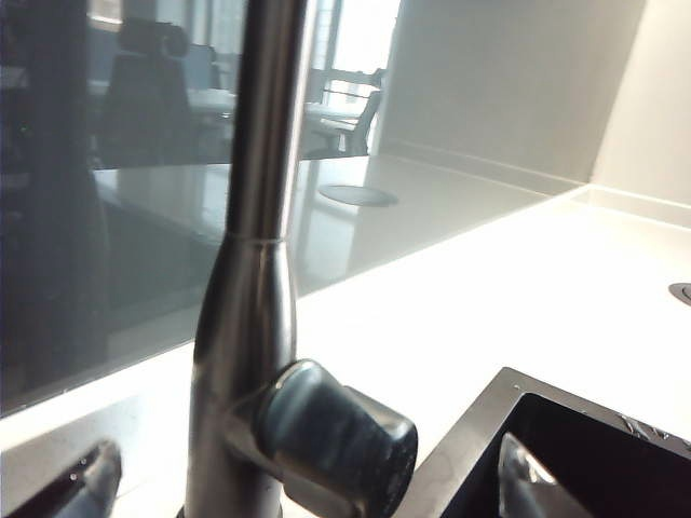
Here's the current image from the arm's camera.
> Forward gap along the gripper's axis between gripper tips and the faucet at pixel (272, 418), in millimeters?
6 mm
